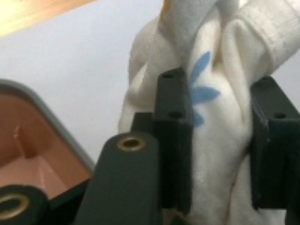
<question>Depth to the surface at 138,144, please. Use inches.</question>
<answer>About 3.1 inches.</answer>
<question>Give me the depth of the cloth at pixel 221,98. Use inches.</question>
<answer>About 3.5 inches.</answer>
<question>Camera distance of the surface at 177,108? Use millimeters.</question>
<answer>About 86 millimeters.</answer>
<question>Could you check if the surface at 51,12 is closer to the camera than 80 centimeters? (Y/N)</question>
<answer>Y.</answer>
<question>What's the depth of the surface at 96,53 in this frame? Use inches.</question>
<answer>About 14.7 inches.</answer>
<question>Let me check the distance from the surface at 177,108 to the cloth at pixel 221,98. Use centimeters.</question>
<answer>About 1.3 centimeters.</answer>
